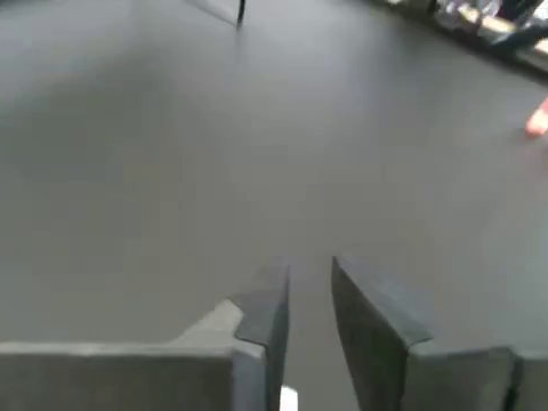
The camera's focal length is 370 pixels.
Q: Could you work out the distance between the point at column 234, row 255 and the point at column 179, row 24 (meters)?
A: about 0.318 m
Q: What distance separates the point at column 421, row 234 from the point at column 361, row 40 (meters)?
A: about 0.315 m
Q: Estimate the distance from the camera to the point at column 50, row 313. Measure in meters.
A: about 0.208 m
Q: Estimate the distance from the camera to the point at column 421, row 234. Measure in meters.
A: about 0.299 m
